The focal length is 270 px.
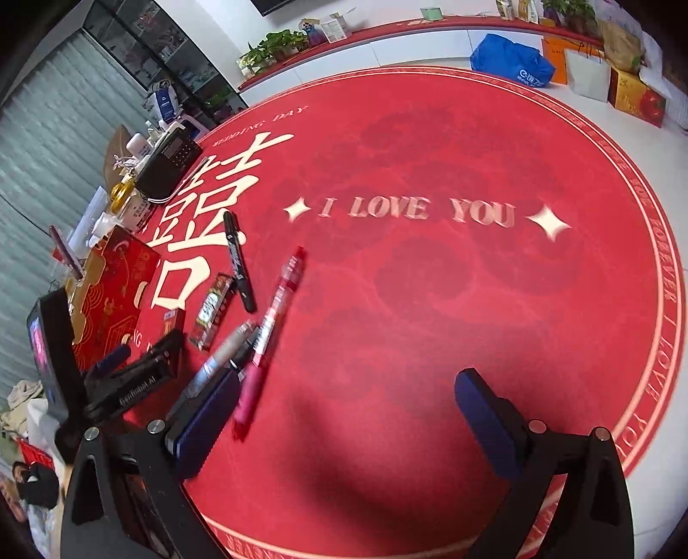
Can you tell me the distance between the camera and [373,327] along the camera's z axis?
14.7 centimetres

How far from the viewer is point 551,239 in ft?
0.397

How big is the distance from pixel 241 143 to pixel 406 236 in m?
0.362

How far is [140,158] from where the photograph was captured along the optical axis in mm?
374

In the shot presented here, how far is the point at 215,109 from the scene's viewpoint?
170.0 centimetres

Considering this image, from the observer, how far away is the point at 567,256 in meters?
0.113

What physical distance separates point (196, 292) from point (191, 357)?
0.068 meters

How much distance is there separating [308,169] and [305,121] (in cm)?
12.5

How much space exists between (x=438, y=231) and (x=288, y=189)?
0.501 ft

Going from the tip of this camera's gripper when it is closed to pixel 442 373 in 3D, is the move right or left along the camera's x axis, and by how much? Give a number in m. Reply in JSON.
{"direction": "right", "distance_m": 0.047}

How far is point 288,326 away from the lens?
17.1cm

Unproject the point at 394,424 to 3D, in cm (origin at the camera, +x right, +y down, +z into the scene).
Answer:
(2.4, 6.6, 12.1)

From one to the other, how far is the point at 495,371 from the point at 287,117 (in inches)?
16.23

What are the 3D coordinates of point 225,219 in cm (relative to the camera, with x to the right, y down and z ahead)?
(-12.7, -7.9, 25.0)

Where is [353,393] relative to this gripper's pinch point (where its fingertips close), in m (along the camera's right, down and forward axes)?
(0.003, 0.017, 0.007)

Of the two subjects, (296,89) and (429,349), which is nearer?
(429,349)

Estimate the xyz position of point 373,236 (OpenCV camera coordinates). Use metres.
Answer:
(0.018, -0.039, 0.173)

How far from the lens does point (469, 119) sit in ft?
0.609

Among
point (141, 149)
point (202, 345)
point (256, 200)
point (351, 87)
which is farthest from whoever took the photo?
point (141, 149)

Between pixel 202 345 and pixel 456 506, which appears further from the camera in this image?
pixel 202 345

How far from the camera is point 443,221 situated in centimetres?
15.6

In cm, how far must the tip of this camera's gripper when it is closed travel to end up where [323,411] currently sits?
3.4

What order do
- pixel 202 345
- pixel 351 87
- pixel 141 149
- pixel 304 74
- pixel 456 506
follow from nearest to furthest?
1. pixel 456 506
2. pixel 202 345
3. pixel 351 87
4. pixel 141 149
5. pixel 304 74

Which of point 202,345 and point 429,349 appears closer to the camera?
point 429,349

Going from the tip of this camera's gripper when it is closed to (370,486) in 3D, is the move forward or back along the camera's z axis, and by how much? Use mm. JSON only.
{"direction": "back", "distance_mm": 19}

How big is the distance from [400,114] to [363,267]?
7.25 inches

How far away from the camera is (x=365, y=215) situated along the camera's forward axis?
183 mm
